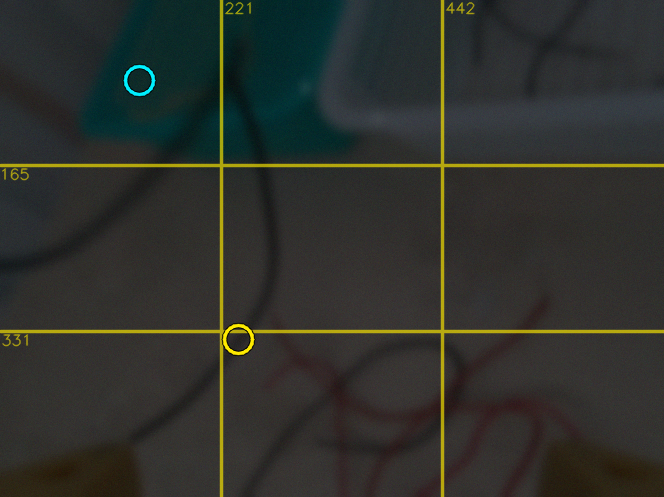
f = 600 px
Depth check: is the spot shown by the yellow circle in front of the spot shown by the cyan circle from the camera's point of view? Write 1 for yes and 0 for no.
1
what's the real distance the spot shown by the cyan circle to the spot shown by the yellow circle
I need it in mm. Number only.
273
